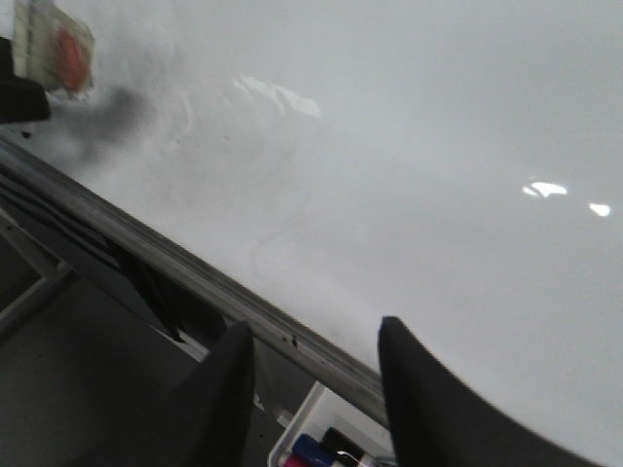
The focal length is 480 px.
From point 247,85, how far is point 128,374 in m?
1.053

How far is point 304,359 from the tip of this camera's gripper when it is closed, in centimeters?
12.8

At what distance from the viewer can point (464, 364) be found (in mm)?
204

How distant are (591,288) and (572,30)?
0.093 metres

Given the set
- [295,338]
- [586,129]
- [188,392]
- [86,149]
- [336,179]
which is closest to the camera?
[188,392]

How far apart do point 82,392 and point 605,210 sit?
47.14 inches

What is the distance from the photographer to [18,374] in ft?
3.764

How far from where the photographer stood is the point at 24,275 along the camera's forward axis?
1168 millimetres

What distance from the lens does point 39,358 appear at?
1.165 m

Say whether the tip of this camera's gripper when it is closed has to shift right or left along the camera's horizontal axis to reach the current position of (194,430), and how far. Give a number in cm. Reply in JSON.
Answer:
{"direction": "left", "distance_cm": 2.0}

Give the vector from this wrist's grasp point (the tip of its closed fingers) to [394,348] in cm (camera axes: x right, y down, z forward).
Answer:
(1.7, -0.4, -1.1)

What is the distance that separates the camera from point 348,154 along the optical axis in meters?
0.218

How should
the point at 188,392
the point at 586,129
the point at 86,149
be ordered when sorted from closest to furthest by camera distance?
1. the point at 188,392
2. the point at 586,129
3. the point at 86,149

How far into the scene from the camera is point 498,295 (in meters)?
0.194

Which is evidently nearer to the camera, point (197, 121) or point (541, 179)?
point (541, 179)

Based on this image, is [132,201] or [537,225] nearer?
[537,225]

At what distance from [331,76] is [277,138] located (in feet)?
0.132

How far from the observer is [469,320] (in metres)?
0.201

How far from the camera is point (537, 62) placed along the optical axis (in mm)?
177

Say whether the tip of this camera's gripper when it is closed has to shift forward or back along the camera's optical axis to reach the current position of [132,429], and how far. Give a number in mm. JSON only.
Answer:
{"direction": "back", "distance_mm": 45}

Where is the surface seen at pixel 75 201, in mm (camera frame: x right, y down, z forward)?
(-157, -14, 313)

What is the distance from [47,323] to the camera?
121.6 cm

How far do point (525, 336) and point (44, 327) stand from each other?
50.96 inches

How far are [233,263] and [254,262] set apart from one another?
15 mm

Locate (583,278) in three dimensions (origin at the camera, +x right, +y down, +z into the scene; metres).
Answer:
(0.100, 0.021, 0.179)

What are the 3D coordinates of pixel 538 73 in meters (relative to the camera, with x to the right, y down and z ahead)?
(0.082, -0.055, 0.177)
